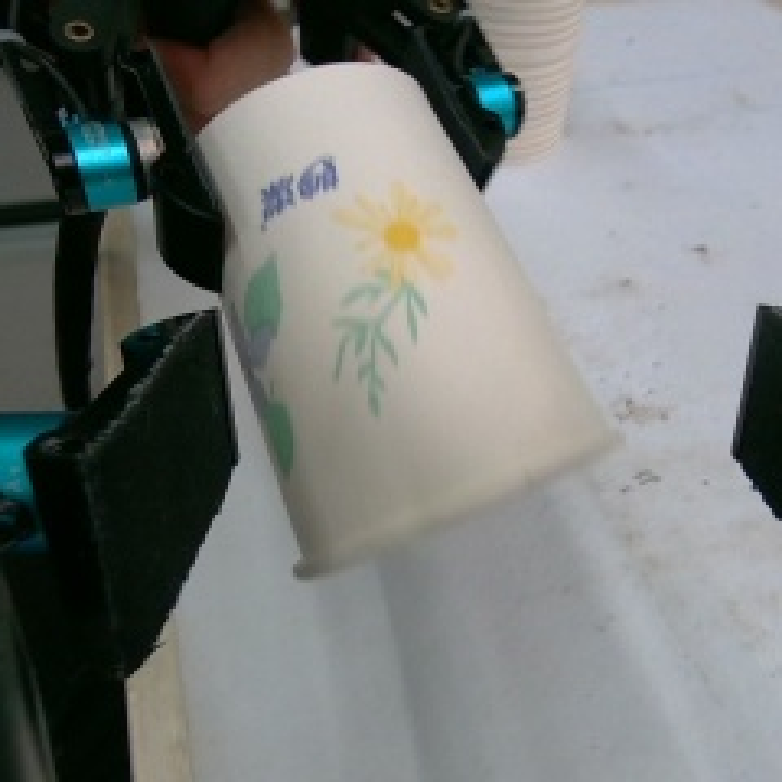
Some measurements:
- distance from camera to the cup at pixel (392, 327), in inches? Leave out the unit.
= 4.4
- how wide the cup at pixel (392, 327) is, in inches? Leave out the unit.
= 1.9
